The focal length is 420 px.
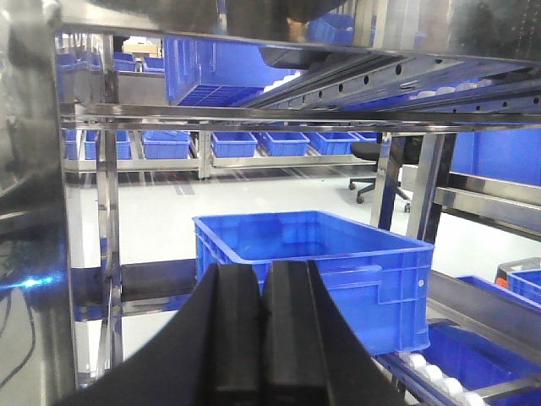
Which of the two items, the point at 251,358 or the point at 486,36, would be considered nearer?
the point at 251,358

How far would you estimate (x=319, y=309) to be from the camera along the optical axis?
0.314 ft

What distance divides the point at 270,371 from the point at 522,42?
0.876 feet

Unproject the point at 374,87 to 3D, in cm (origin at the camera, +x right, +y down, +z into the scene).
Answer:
(11.7, -10.2, 44.5)

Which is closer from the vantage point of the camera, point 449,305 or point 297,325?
point 297,325

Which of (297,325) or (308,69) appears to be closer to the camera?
(297,325)

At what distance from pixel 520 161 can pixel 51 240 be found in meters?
1.122

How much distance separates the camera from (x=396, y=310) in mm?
651

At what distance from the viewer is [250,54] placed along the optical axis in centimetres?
58.2

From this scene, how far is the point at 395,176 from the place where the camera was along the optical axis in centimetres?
100.5

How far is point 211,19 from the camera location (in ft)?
0.688

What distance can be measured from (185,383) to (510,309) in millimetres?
892

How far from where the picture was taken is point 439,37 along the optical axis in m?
0.251

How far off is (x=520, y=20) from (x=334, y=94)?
280mm

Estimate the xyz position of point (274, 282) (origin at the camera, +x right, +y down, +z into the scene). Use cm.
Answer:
(0.3, 2.5, 10.5)

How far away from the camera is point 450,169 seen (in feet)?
3.529

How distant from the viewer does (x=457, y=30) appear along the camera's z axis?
251 millimetres
